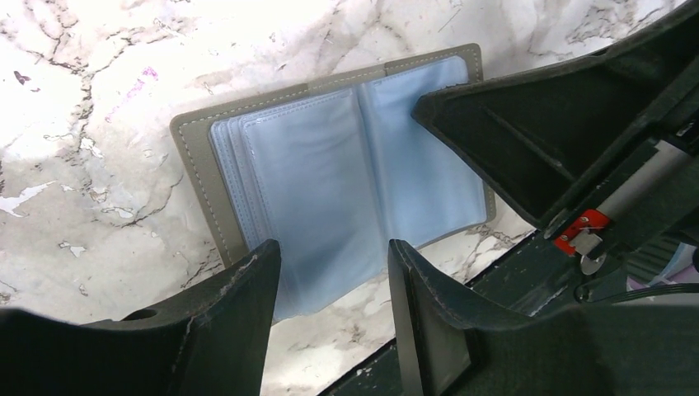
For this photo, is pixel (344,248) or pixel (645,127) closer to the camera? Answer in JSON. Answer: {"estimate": "pixel (645,127)"}
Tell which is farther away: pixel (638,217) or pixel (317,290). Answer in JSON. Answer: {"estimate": "pixel (317,290)"}
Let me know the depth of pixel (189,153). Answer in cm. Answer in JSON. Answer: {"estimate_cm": 15.0}
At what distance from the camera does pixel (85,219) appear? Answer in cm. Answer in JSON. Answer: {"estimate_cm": 14.2}
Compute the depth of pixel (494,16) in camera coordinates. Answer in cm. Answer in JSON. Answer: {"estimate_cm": 19.3}
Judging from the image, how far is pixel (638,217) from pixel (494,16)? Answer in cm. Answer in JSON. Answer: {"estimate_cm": 13.3}
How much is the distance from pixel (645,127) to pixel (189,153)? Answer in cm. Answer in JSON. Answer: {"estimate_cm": 16.6}
